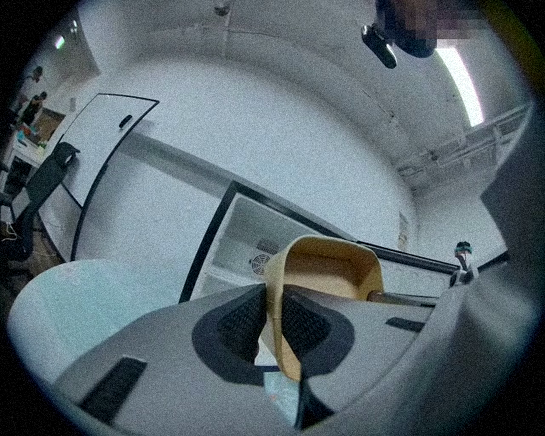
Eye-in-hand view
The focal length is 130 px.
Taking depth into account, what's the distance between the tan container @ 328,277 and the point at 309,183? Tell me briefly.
Just about 93.1 cm.

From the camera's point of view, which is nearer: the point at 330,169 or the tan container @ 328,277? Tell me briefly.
That would be the tan container @ 328,277.

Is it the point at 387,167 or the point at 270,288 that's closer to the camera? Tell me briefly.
The point at 270,288 is nearer.

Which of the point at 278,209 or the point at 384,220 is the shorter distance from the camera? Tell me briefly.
The point at 278,209, by the look of it.

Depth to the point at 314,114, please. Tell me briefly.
It's 117.3 cm away.

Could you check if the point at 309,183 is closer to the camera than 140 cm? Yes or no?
yes

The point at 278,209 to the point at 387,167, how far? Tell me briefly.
Straight line: 229.5 cm.

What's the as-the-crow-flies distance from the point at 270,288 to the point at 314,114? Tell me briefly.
Roughly 169.2 cm in a straight line.

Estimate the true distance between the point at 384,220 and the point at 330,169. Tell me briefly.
About 97.2 cm, straight-line.

